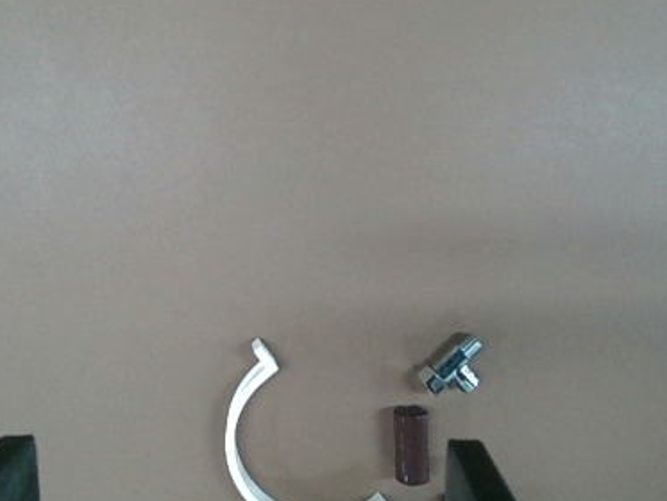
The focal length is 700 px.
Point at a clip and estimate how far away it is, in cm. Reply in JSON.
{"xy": [260, 498], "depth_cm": 59.3}
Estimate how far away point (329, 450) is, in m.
0.606
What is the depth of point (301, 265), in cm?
59.5
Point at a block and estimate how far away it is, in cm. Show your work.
Location: (413, 444)
Edge pixels: (411, 405), (411, 485)
Size in the image = 485 − 405 = 80 px
Actual size ≈ 6.7 cm
Depth = focal length × actual size / size in the image = 700 × 6.7 / 80 = 58.6 cm
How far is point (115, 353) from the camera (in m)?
0.594
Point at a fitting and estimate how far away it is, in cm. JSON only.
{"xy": [451, 365], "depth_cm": 58.6}
